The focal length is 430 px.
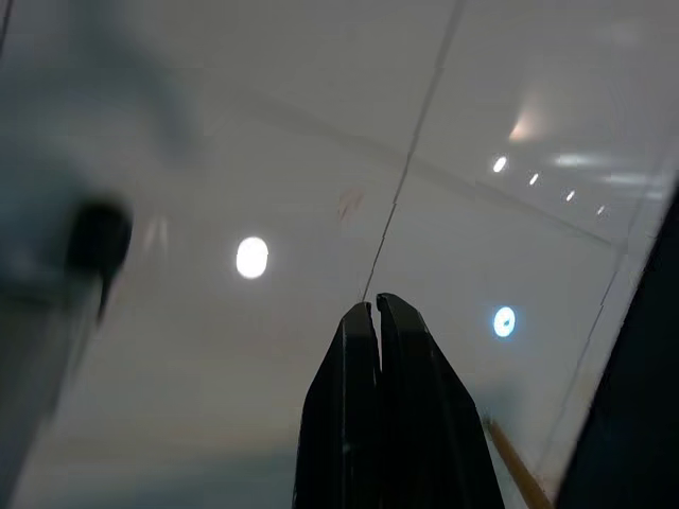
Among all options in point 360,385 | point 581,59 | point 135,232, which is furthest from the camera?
point 581,59

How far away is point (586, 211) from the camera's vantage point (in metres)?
0.96

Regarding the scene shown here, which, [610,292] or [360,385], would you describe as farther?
[610,292]

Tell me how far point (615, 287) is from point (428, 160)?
2.149 feet

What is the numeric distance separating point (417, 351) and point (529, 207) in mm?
913

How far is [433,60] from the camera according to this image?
0.75 m

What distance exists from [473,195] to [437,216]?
3.57 inches

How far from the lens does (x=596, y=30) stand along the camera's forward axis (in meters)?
0.86

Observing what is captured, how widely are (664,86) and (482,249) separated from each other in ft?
1.94

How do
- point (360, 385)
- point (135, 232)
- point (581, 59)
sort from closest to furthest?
point (360, 385) < point (135, 232) < point (581, 59)

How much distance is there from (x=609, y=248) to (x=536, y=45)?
0.52 m

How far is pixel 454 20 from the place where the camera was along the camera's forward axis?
74.8 cm

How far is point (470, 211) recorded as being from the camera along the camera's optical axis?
846 mm

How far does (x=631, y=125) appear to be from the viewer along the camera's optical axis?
95.5cm

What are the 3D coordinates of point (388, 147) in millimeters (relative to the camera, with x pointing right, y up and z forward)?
(90, 178, 749)

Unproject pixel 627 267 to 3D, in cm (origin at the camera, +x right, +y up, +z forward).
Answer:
(73.0, -4.6, 106.4)

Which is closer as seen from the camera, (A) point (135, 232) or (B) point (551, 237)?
(A) point (135, 232)

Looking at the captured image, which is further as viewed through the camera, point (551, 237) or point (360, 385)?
point (551, 237)

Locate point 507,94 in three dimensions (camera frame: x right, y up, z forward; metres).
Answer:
(0.330, 0.300, 0.822)

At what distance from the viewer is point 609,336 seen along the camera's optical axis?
1.10 metres

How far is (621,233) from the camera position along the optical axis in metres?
1.02

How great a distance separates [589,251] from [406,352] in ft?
3.56

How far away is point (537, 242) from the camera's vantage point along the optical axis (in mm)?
927
